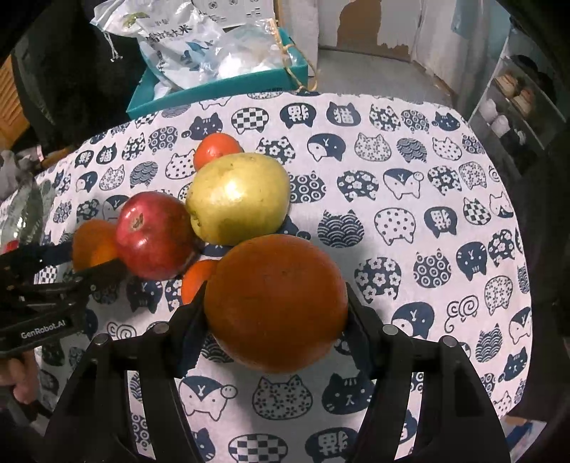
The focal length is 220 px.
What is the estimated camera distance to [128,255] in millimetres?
127

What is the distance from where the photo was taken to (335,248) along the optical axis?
175 millimetres

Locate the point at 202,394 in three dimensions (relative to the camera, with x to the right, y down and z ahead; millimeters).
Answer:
(-55, 123, 124)

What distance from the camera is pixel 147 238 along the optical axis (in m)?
0.127

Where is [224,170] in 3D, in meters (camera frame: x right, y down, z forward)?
(-0.033, -0.039, 0.136)

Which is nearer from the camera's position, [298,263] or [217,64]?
[298,263]

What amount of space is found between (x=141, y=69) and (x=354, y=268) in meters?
0.612

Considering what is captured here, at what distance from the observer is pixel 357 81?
0.878m

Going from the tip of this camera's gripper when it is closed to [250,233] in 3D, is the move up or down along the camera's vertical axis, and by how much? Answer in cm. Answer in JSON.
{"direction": "up", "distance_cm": 3.5}

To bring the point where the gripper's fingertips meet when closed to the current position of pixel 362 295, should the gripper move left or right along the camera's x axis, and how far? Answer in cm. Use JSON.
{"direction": "right", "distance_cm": 6.7}

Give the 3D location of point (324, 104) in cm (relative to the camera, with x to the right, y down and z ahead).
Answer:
(5.4, -14.0, 21.2)

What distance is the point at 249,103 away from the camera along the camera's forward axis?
22.0cm

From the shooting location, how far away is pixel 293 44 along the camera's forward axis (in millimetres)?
275

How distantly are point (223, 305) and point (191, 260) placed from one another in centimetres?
10.3

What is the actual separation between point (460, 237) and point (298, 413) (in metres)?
0.206

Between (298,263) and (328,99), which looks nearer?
(298,263)

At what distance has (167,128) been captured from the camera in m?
0.221

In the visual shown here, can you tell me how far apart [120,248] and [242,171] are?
0.103m

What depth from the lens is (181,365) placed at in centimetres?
6.1

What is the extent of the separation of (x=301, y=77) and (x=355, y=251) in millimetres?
324

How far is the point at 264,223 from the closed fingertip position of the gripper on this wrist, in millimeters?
45

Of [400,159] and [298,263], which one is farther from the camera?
[400,159]

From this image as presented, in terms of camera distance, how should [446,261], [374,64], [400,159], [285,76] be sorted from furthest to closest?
1. [374,64]
2. [285,76]
3. [400,159]
4. [446,261]

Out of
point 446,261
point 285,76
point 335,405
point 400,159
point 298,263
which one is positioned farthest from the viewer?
point 285,76

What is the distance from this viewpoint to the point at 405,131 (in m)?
0.205

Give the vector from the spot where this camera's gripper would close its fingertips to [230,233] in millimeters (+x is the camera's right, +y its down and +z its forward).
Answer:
(-31, -35, 12)

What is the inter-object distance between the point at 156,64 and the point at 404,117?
468 mm
